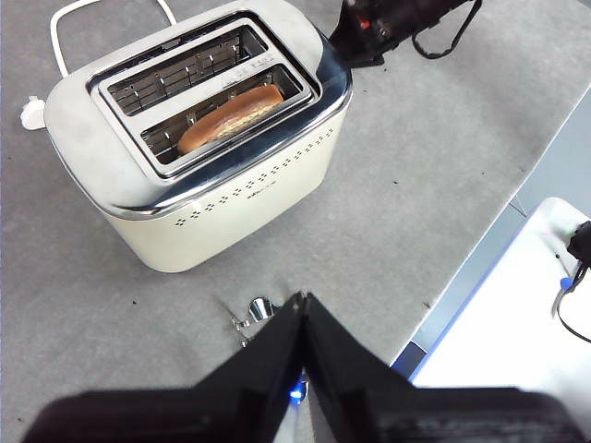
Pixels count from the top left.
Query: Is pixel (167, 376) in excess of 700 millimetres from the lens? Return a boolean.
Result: False
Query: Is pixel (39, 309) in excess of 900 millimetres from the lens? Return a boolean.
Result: False
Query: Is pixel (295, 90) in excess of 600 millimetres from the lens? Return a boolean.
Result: False
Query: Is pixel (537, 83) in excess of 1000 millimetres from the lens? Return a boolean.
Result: False
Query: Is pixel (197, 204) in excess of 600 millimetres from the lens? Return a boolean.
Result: False
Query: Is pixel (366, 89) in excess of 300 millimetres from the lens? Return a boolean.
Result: True
